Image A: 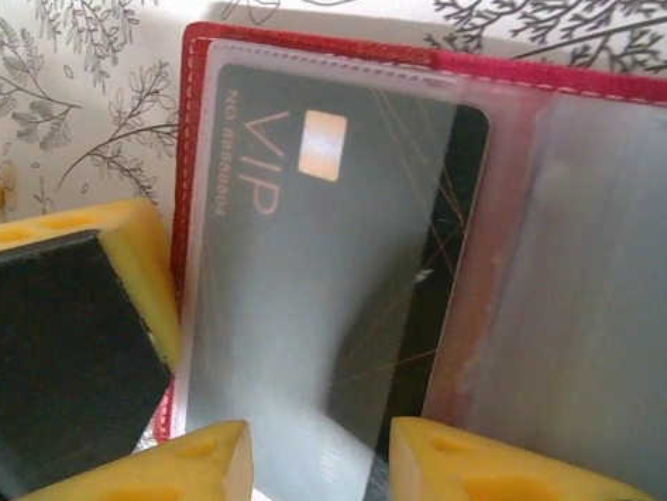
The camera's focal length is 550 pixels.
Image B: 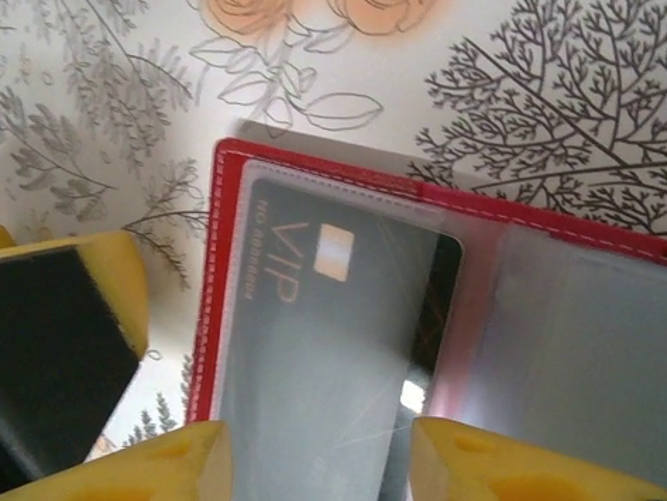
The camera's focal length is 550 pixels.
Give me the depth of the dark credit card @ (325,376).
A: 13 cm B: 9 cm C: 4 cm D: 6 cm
A
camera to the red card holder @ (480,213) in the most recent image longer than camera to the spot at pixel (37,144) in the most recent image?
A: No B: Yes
A
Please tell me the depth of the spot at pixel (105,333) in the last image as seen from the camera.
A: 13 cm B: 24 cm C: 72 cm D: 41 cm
A
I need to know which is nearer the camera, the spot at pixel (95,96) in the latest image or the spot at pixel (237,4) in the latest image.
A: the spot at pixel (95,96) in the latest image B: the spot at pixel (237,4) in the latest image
B
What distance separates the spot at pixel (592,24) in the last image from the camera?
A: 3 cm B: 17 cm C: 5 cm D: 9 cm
D
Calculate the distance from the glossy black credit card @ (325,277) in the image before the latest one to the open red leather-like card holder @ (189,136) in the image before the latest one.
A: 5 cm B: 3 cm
A
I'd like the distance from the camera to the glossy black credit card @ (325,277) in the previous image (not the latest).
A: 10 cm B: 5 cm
A
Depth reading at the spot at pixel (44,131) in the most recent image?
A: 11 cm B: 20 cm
B
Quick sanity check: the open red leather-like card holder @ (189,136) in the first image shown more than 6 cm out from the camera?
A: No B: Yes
B
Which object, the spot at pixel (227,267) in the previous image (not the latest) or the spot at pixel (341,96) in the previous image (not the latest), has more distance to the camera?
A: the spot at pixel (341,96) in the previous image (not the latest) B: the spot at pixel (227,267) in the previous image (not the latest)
B
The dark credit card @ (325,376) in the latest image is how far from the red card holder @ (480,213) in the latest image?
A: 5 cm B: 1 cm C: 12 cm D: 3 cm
A
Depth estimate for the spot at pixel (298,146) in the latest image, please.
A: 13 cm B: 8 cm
A
